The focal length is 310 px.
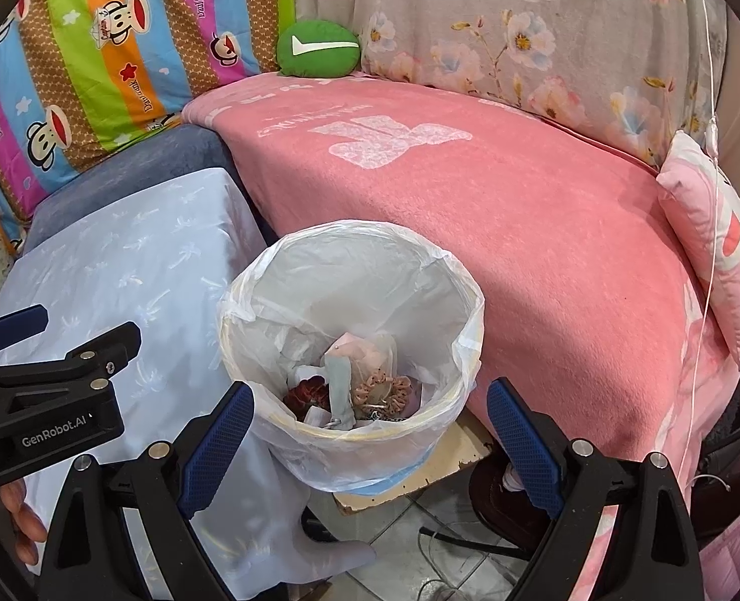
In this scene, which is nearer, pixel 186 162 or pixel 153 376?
pixel 153 376

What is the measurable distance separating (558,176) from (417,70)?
0.784 meters

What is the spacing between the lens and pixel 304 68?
974 mm

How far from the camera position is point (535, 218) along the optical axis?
1.119 feet

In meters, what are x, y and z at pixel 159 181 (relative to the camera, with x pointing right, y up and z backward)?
(-0.575, 0.326, -0.661)

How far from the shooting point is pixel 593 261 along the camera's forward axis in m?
0.292

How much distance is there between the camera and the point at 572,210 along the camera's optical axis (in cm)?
35.7

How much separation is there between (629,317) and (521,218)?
0.579ft

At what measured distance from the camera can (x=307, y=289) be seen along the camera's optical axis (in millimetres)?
396

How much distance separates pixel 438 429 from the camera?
0.213 m

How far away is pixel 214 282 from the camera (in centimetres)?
31.8

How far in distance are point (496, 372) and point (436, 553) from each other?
713mm

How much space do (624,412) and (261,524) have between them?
12.76 inches

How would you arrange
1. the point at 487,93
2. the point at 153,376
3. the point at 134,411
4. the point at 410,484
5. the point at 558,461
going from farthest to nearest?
1. the point at 487,93
2. the point at 410,484
3. the point at 153,376
4. the point at 134,411
5. the point at 558,461

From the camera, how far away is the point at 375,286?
409 millimetres

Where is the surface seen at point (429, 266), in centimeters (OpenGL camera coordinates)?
(6.6, 3.8, -33.6)

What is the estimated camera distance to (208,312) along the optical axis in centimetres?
28.9

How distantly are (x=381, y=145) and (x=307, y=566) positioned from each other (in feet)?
1.797

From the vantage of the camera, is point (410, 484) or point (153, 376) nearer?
point (153, 376)

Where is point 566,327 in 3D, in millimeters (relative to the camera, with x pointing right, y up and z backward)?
(182, -25, -247)

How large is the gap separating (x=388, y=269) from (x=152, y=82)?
1111mm

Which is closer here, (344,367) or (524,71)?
(344,367)

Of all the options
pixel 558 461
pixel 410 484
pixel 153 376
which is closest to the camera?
pixel 558 461
